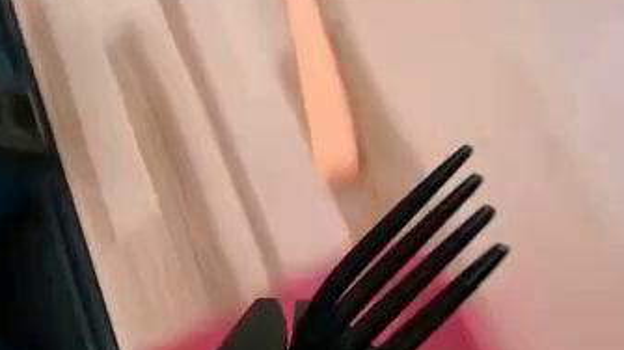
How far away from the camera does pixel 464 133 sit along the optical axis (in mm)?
262

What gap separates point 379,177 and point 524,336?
0.284 ft

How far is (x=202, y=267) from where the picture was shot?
0.302m

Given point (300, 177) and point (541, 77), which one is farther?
point (300, 177)

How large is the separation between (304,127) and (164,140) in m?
0.084

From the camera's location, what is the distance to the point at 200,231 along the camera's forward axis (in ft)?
1.006

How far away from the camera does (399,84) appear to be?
27.8cm

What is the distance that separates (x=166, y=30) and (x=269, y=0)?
0.215 feet

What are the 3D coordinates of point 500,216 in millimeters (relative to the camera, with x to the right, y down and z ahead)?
(73, 17, 250)

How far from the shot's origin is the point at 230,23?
32.3cm

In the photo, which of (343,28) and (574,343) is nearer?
(574,343)

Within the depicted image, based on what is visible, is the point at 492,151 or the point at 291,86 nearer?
the point at 492,151

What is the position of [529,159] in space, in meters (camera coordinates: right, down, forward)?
(0.083, -0.005, 0.250)

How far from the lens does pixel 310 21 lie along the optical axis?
0.968ft

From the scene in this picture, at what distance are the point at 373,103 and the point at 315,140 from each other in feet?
0.100

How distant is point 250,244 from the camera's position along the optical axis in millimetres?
293

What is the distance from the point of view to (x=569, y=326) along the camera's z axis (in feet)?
0.761
